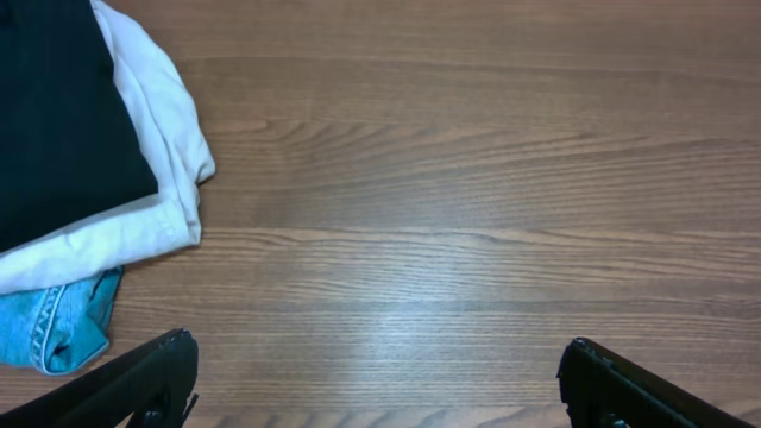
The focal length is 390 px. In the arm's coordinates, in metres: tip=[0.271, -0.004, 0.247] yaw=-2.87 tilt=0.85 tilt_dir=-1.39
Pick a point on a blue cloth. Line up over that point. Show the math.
Blue cloth: at (54, 319)
Where the gripper would land: (349, 366)
Gap right in the image ≈ -0.228 m
Gap up in the image ≈ 0.030 m
Image right, in the arm's axes = (cos(yaw), sin(yaw)) = (cos(-2.87), sin(-2.87)) = (-0.963, -0.268)
Image up, in the arm's axes = (-sin(yaw), cos(yaw)) = (0.268, -0.963)
Move = gap right × image right + gap up × image up = -0.228 × (-0.963, -0.268) + 0.030 × (0.268, -0.963) = (0.228, 0.032) m
Goal = tip + move = (0.271, -0.004) + (0.228, 0.032) = (0.499, 0.028) m
Length of the move = √(0.228² + 0.032²) = 0.230 m
Lined up before the move (within 0.02 m)? 0.230 ≥ 0.02, so no
